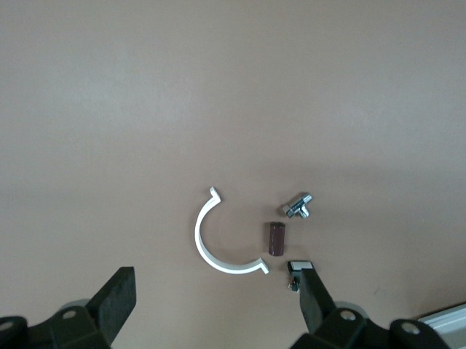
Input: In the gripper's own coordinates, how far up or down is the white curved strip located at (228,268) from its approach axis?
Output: down 15.1cm
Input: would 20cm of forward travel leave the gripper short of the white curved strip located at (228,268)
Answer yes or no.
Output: yes
